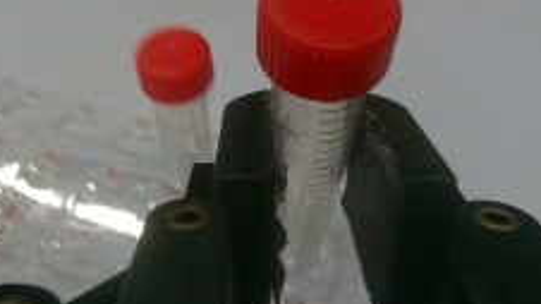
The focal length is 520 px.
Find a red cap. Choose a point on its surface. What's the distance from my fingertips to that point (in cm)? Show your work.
Where the fingertips would meet: pixel (301, 139), depth ~ 11.2 cm
Red cap: pixel (329, 3), depth ~ 6.4 cm
Forward = object depth - fingertip depth = 6.4 - 11.2 = -4.8 cm
Right of the fingertips ~ 0.0 cm
Down from the fingertips ~ -1.9 cm
Total distance = sqrt(forward**2 + right**2 + down**2) = sqrt((-4.8)**2 + 0.0**2 + (-1.9)**2) = 5.2 cm
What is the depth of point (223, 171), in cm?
7.6
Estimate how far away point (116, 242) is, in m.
0.167
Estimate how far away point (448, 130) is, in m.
0.287
